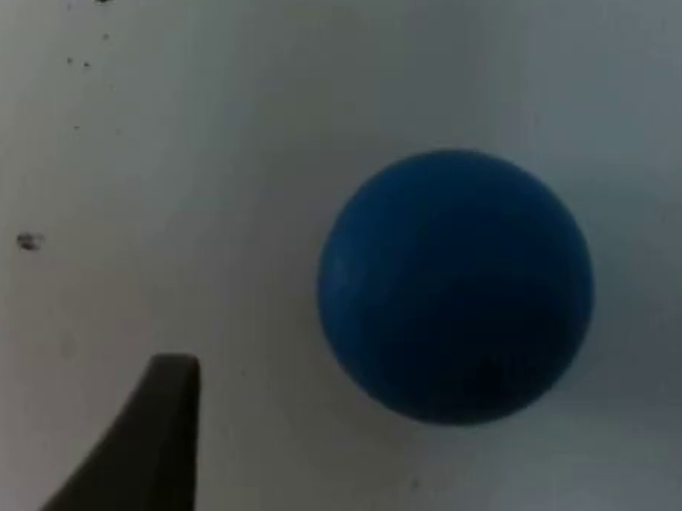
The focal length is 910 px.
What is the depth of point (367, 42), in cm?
17.6
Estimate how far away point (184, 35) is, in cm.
17.8
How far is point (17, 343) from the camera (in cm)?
18.1
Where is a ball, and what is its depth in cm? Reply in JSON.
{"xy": [455, 281], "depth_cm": 13.6}
